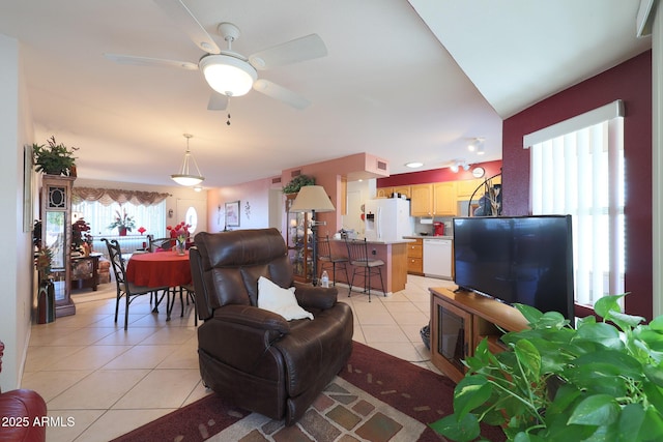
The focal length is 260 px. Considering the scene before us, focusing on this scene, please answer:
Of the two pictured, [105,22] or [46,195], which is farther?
[46,195]

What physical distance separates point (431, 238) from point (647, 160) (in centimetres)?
443

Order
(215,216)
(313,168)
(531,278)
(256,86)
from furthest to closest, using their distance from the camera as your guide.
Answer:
(215,216) > (313,168) > (256,86) > (531,278)

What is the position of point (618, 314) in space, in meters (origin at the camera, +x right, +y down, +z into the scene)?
(0.56, 0.18, 0.51)

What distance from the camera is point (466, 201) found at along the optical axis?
18.2 feet

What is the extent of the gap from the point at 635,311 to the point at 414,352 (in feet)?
4.84

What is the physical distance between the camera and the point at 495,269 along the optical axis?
177cm

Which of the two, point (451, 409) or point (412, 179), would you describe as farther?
point (412, 179)

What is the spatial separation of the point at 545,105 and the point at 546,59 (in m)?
0.63

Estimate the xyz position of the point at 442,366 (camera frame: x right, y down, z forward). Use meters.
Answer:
(0.86, 1.13, 2.03)

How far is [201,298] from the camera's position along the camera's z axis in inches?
71.5

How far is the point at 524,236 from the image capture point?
1559 millimetres

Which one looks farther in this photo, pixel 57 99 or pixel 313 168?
pixel 313 168

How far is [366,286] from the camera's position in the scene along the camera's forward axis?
4.45m

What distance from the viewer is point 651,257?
1.32 m

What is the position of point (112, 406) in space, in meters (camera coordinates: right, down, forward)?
(-1.37, 1.16, 1.64)

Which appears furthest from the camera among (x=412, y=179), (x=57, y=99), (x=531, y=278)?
(x=412, y=179)

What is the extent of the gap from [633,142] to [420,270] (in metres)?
4.77

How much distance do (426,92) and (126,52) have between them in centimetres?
244

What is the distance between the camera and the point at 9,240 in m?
1.80

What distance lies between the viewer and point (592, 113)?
5.20ft

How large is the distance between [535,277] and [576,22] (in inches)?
49.4

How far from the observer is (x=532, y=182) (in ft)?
6.89
